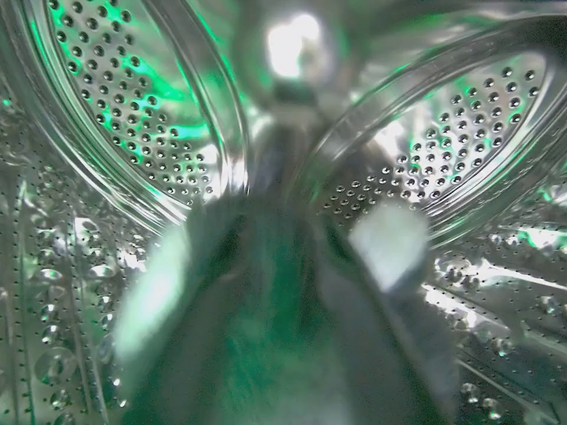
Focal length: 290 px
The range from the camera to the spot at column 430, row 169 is 31.8 cm.
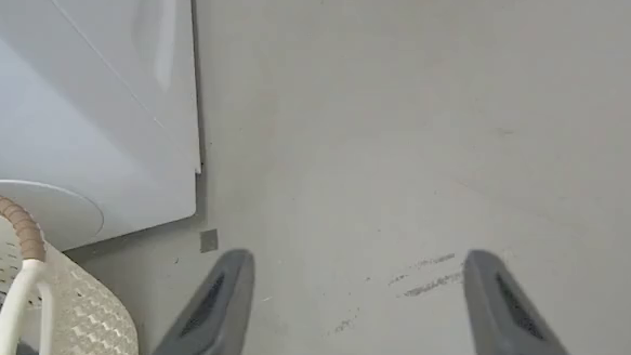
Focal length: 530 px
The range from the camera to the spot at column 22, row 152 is 33.7 cm.
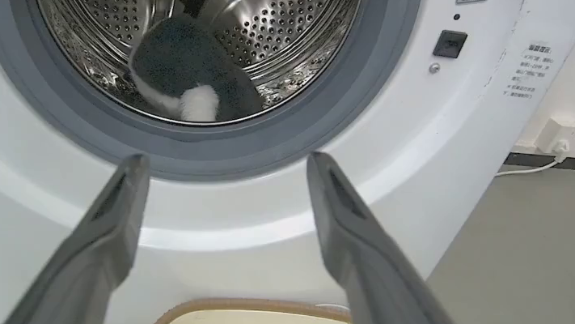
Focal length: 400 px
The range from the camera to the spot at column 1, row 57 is 28.0 cm.
